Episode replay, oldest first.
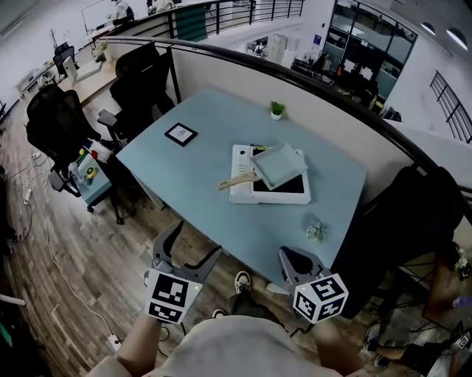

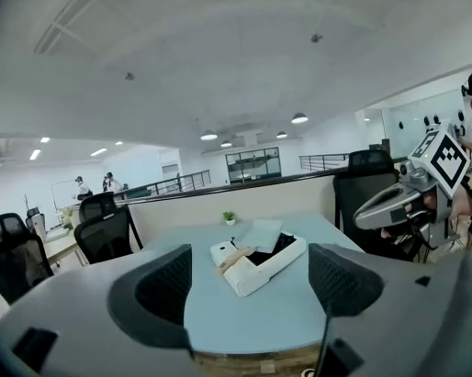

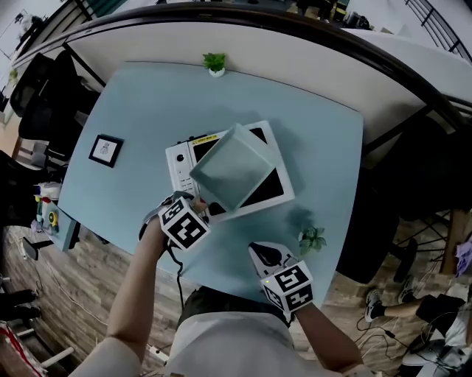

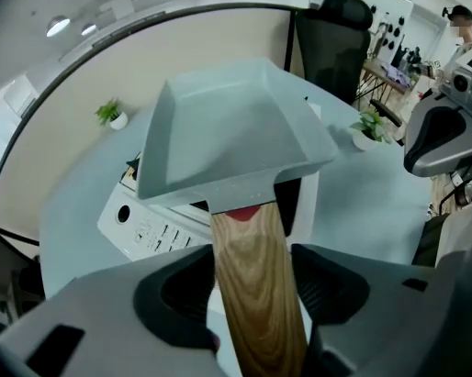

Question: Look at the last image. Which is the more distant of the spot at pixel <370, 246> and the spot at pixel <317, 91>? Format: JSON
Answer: {"result": "spot at pixel <317, 91>"}

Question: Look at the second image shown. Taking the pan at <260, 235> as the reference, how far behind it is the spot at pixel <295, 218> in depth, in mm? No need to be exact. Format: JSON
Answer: {"result_mm": 287}

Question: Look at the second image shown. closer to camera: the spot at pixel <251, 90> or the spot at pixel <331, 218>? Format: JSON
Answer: {"result": "spot at pixel <331, 218>"}

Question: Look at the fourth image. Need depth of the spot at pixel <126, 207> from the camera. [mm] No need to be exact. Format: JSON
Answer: {"result_mm": 151}

